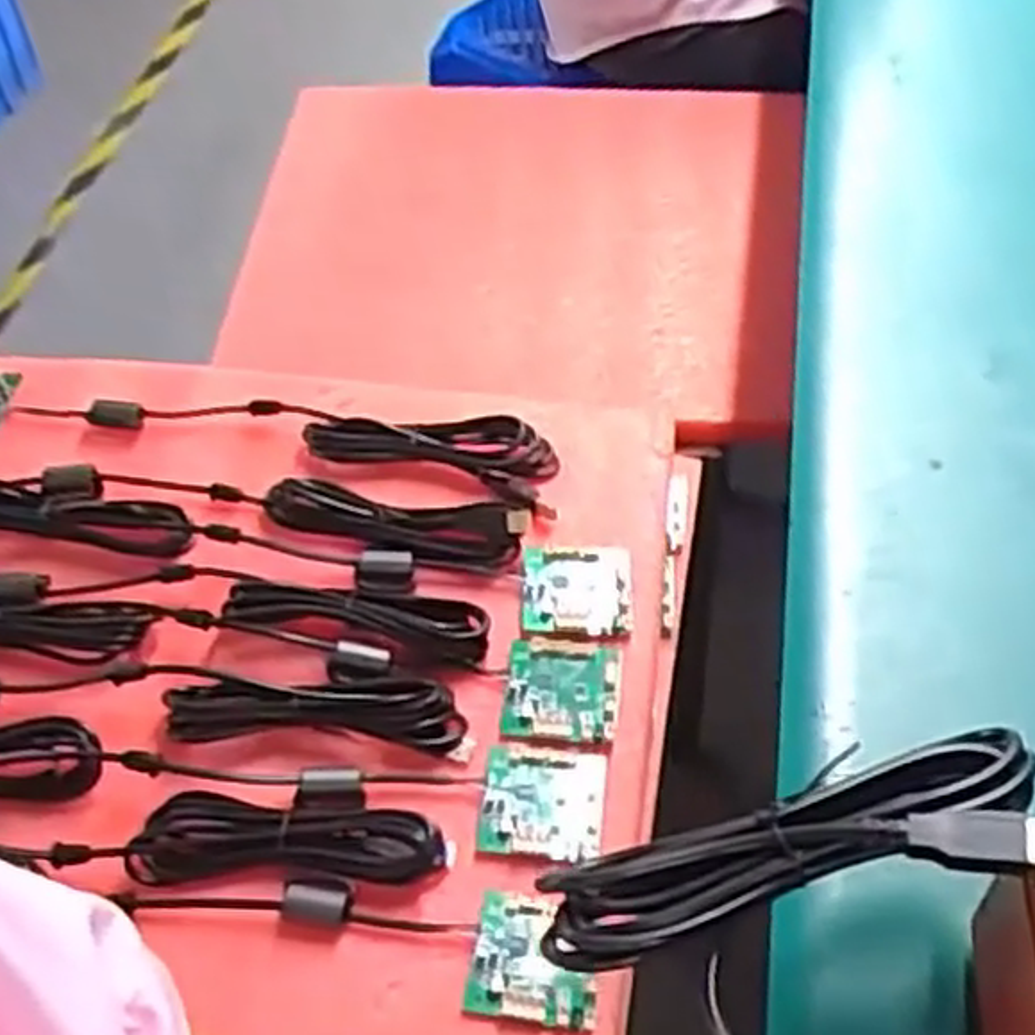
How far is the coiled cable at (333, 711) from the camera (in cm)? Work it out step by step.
Endpoints: (163, 702), (466, 720)
Real size ≈ 15.5 cm
Apparent size = sqrt((466 - 163)^2 + (720 - 702)^2) = 304 px
Focal length ≈ 1230 px
Depth = focal length * real size / apparent size = 1230 * 15.5 / 304 = 62.7 cm
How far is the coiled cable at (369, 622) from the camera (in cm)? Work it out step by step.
Endpoints: (220, 610), (488, 639)
Real size ≈ 14.5 cm
Apparent size = sqrt((488 - 220)^2 + (639 - 610)^2) = 270 px
Depth = focal length * real size / apparent size = 1230 * 14.5 / 270 = 66.1 cm
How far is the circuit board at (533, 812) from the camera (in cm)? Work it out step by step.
Endpoints: (479, 804), (604, 804)
Real size ≈ 6.2 cm
Apparent size = 604 - 479 = 125 px
Depth = focal length * real size / apparent size = 1230 * 6.2 / 125 = 61.0 cm
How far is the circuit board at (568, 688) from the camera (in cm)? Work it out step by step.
Endpoints: (503, 693), (619, 693)
Real size ≈ 6.2 cm
Apparent size = 619 - 503 = 116 px
Depth = focal length * real size / apparent size = 1230 * 6.2 / 116 = 65.7 cm
